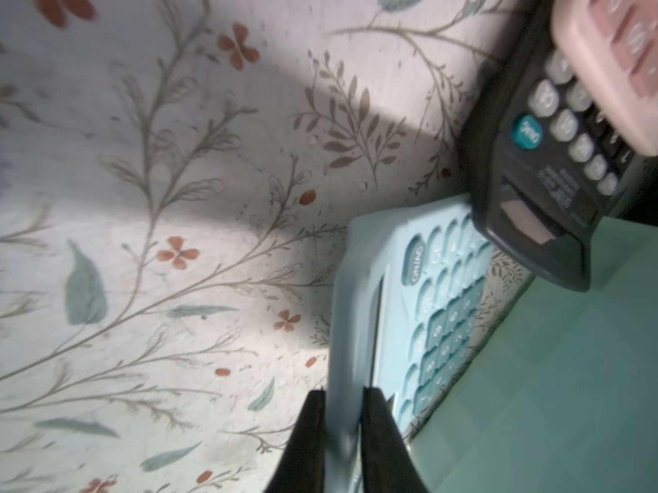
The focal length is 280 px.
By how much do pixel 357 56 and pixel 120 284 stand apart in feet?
0.412

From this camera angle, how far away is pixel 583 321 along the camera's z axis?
17.0cm

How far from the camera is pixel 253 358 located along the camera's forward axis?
0.153 m

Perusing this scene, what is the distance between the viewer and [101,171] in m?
0.096

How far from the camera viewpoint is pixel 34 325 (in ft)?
0.360

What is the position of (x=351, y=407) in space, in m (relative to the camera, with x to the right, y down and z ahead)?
(0.006, 0.042, 0.078)

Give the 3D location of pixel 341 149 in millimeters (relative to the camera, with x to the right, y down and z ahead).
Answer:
(6, -39, 120)

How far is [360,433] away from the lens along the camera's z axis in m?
0.082

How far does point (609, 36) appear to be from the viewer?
10.0 cm

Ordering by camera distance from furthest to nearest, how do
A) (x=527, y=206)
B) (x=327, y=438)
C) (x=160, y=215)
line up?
(x=527, y=206), (x=160, y=215), (x=327, y=438)

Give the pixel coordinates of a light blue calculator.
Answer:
[429,307]

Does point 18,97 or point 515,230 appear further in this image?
point 515,230

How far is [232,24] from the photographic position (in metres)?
0.091

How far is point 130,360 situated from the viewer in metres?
0.129

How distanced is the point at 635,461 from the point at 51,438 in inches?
11.09

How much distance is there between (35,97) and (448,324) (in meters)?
0.178

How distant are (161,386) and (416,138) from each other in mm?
168

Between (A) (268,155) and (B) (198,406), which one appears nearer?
(A) (268,155)
